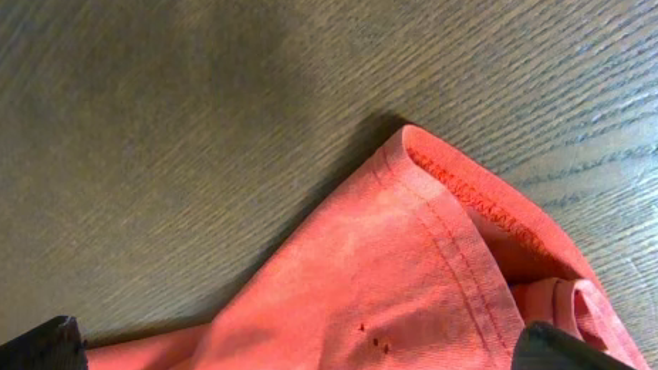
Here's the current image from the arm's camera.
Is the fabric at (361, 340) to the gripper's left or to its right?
Right.
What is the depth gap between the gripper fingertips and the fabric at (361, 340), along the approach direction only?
About 7.2 centimeters.
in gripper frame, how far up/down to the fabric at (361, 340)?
Down: 7.0 centimeters.
